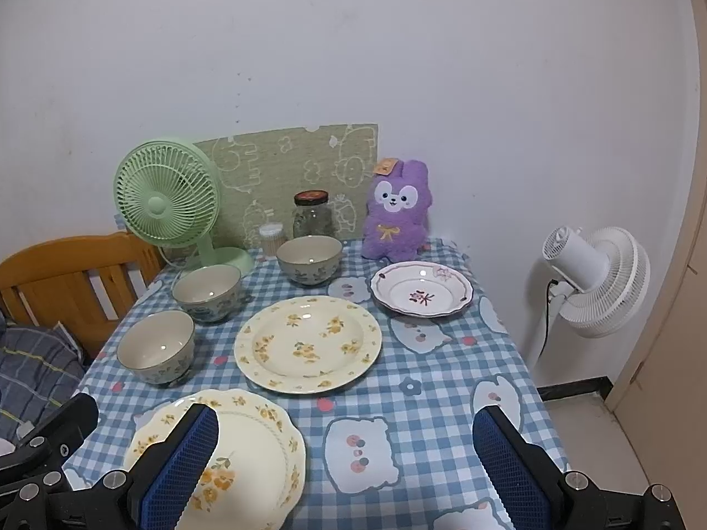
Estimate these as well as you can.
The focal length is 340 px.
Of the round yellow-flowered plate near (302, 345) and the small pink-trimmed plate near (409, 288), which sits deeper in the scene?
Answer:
The small pink-trimmed plate
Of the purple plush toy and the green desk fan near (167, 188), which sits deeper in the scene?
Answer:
The purple plush toy
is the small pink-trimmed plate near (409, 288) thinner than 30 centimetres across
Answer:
Yes
